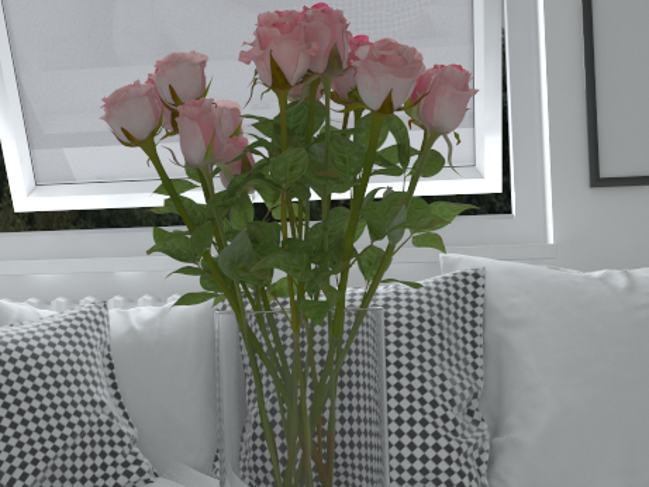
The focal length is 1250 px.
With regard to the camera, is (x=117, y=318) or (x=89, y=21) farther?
(x=89, y=21)

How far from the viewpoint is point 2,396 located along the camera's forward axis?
6.61ft

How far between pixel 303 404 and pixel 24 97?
7.47ft

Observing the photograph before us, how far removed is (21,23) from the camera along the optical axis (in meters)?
3.12

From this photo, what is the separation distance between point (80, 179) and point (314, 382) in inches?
90.3

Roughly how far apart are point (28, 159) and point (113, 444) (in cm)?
137

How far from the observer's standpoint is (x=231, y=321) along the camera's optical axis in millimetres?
1165

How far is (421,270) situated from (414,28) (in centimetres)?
68

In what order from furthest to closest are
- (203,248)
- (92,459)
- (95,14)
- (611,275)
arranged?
(95,14) > (611,275) > (92,459) > (203,248)

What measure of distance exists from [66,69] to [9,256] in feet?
1.79

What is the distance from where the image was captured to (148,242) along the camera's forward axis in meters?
2.91

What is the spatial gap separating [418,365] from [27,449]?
687 millimetres

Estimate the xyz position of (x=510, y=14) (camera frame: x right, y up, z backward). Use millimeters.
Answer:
(413, 515, -2872)

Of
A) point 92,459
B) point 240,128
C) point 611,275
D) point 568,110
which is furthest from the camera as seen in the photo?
point 568,110

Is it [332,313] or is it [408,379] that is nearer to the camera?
[332,313]

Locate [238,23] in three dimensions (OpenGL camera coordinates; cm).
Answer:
(-21, 55, -309)

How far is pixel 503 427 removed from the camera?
220cm

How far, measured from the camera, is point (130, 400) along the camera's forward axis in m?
2.28

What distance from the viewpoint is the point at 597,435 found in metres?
2.11

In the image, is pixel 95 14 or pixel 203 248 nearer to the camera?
pixel 203 248

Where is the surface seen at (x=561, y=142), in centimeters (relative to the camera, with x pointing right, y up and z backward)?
(50, 21, -272)

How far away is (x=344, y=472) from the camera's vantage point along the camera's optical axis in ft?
3.75

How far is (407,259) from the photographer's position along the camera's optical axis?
2662 millimetres
